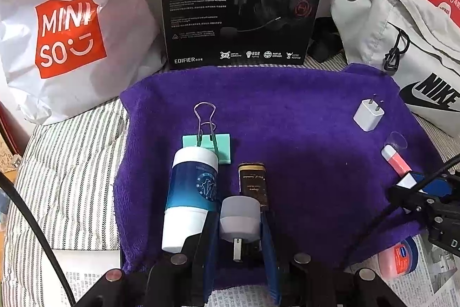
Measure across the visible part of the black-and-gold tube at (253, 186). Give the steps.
Real span ≈ 2.1 cm
Endpoints: (240, 188), (266, 186)
Span in pixels = sqrt((266 - 240)^2 + (188 - 186)^2) = 26 px
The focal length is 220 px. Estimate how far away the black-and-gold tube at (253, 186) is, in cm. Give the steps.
Distance from the camera = focal length * real span / span in pixels = 220 * 2.1 / 26 = 17.8 cm
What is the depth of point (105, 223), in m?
0.157
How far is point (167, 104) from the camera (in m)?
0.215
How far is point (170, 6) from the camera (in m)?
0.200
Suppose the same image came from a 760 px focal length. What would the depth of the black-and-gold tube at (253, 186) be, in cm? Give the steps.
Distance from the camera = focal length * real span / span in pixels = 760 * 2.1 / 26 = 61.4 cm
